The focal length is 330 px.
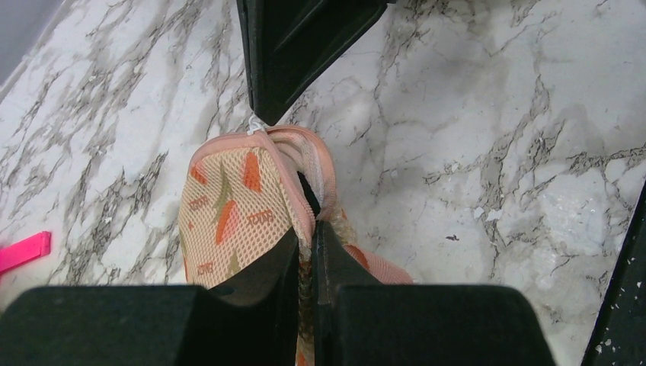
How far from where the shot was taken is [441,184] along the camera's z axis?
0.816 ft

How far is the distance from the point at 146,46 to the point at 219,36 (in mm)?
107

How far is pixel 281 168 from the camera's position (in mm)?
159

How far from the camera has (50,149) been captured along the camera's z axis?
15.64 inches

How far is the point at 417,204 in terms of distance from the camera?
249 mm

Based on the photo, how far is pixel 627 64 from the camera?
0.24 metres

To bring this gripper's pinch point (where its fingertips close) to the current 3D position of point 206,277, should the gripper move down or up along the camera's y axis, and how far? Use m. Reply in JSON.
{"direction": "down", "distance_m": 0.033}

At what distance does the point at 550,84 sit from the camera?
0.25 meters

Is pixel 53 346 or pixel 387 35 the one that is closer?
pixel 53 346

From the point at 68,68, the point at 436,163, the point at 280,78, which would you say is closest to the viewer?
the point at 280,78

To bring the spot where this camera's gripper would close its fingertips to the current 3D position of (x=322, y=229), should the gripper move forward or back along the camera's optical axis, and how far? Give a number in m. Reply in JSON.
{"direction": "back", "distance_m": 0.023}

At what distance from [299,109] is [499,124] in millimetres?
169

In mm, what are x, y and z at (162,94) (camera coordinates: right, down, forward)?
(-184, -104, 368)

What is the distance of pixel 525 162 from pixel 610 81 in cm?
8.5

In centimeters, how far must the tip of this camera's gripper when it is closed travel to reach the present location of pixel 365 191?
12.3

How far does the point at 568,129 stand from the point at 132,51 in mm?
470

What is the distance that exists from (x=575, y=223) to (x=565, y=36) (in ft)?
0.49

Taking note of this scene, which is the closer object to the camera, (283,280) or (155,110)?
(283,280)

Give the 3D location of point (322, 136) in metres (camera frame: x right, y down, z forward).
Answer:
(-0.003, -0.044, 0.291)

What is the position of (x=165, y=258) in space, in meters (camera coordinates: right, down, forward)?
(-0.147, 0.065, 0.300)

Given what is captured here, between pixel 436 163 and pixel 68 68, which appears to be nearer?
pixel 436 163

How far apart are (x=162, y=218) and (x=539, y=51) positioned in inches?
14.08

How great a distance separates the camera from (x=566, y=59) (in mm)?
250

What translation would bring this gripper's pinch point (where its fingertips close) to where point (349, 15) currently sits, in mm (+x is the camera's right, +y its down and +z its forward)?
(18, -101, 8)

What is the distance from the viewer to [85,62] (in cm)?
43.2

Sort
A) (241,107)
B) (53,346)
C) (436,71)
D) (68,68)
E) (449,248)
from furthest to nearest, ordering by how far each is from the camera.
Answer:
(68,68), (241,107), (436,71), (449,248), (53,346)

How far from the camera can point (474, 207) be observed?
0.777 ft
